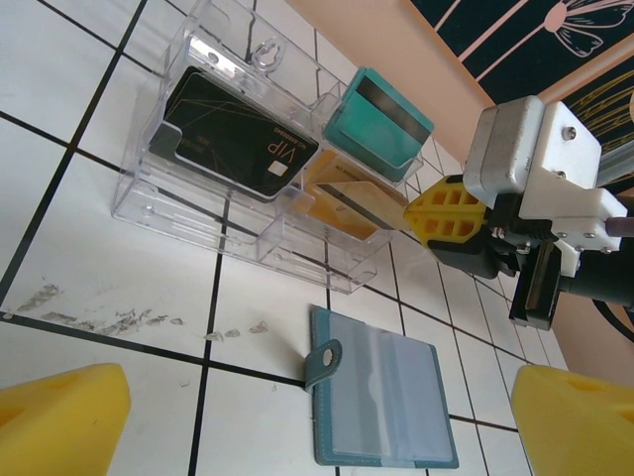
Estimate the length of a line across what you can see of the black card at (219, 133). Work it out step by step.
Real size: about 8.8 cm
Opposite edges: (168, 101), (292, 178)
Size in pixels = sqrt((292 - 168)^2 + (178 - 101)^2) = 146 px
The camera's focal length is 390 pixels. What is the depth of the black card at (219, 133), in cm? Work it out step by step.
Distance from the camera = focal length * real size / size in pixels = 390 * 8.8 / 146 = 23.5 cm
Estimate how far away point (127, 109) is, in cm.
25.6
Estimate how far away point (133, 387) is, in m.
0.184
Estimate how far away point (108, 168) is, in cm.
22.6
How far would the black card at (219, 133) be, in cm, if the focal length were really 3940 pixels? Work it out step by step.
Distance from the camera = focal length * real size / size in pixels = 3940 * 8.8 / 146 = 237.5 cm
